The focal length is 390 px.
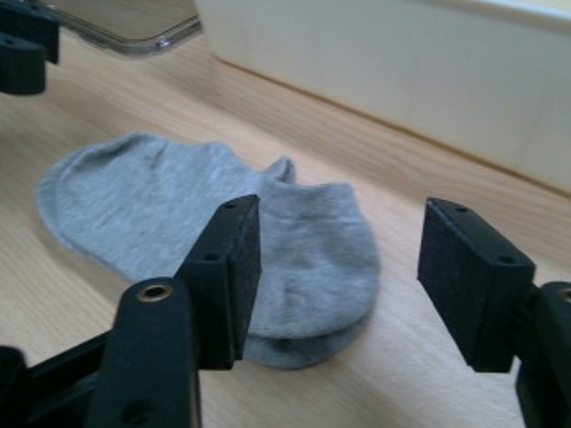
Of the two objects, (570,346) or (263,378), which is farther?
(263,378)

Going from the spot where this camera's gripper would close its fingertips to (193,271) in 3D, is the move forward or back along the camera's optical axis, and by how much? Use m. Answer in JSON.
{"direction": "back", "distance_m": 0.038}

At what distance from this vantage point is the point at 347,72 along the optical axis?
0.20 m

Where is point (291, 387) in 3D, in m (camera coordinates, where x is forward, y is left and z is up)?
(0.133, -0.002, -0.060)

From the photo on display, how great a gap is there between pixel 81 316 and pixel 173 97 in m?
0.15

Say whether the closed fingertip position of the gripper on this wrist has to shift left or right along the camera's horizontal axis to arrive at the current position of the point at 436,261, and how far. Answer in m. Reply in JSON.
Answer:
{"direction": "right", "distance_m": 0.017}

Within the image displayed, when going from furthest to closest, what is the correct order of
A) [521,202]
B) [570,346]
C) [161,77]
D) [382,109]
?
[161,77], [382,109], [521,202], [570,346]

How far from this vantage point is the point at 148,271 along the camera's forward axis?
0.515ft

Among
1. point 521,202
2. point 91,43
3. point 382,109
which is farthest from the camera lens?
point 91,43

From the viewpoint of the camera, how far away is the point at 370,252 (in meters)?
0.15

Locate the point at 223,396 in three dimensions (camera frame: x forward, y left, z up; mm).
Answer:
(134, 21, -63)

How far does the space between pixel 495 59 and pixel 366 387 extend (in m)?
0.13

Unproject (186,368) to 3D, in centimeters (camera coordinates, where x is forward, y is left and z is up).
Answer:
(5.4, 1.4, -2.1)

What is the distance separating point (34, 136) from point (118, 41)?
0.363ft

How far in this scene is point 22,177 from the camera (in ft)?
0.72

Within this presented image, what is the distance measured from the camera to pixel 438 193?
0.592 feet

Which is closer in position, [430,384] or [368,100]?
[430,384]

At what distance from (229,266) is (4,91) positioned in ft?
0.49

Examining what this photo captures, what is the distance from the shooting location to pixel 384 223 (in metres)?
0.17

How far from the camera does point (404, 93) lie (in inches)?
7.42

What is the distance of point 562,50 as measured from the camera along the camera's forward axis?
129mm

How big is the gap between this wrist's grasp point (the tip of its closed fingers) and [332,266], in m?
0.04

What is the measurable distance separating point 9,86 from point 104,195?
0.186ft

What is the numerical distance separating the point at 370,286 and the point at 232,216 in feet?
0.23

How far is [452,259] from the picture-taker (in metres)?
0.08

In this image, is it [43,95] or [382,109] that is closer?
[382,109]

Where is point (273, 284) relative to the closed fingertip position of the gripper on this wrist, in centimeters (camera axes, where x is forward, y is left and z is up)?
(3.3, 2.0, -2.0)
